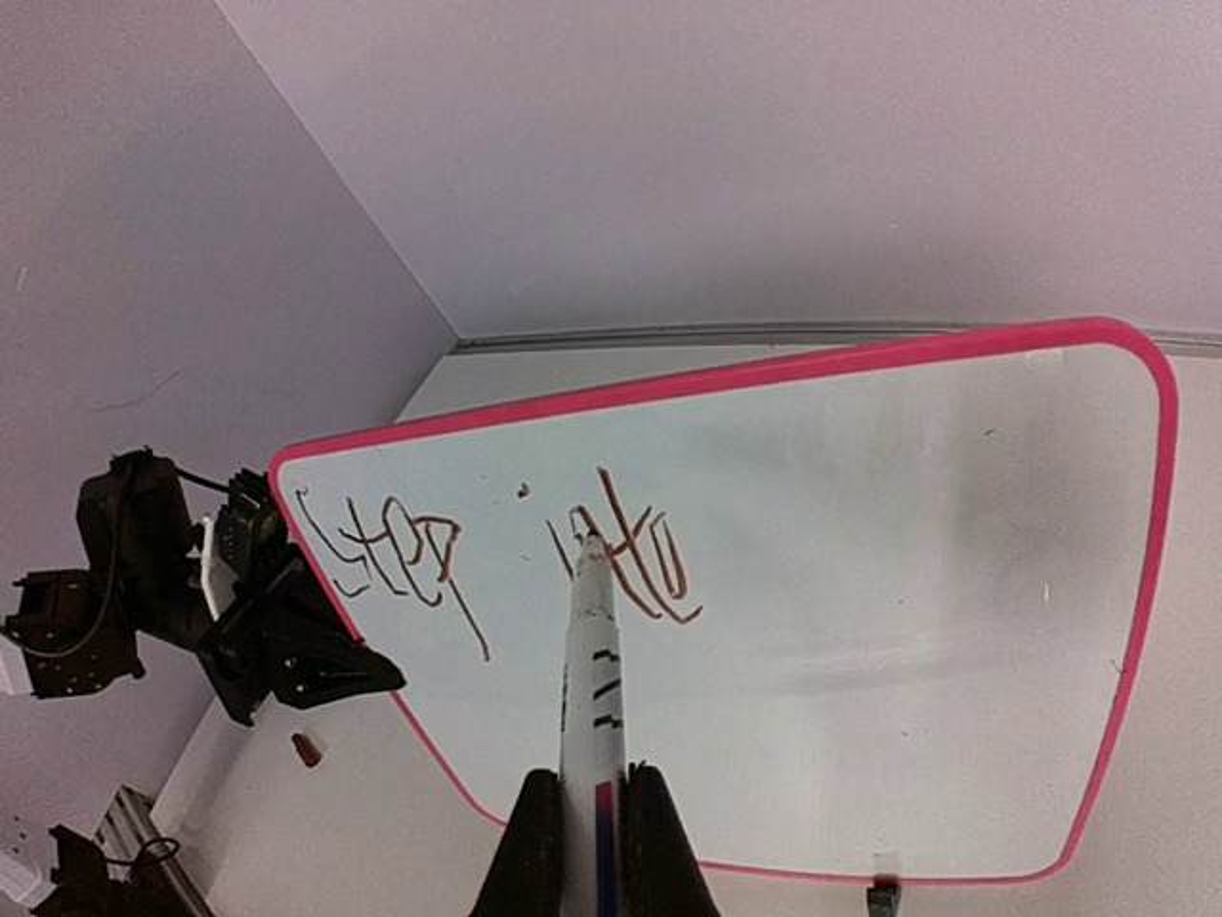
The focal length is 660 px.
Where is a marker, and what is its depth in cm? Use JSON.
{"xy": [589, 650], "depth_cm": 11.8}
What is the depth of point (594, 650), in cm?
11.8
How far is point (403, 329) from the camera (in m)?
0.863
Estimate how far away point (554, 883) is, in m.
0.066
